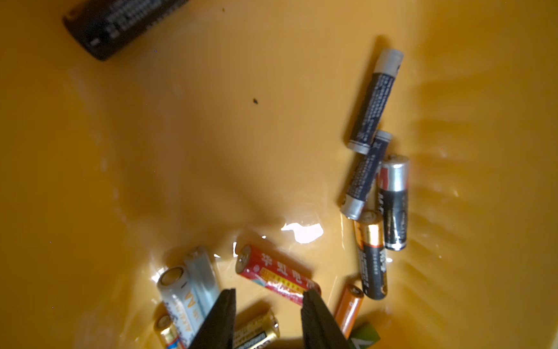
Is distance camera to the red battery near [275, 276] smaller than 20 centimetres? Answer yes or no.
Yes.

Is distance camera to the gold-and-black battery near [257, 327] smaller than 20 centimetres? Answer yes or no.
Yes.

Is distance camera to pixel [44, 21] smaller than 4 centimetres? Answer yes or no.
No.

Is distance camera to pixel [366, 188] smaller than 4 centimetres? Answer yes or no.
No.

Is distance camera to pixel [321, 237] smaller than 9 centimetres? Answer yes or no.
No.

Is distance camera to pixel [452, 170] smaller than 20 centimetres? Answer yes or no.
Yes.

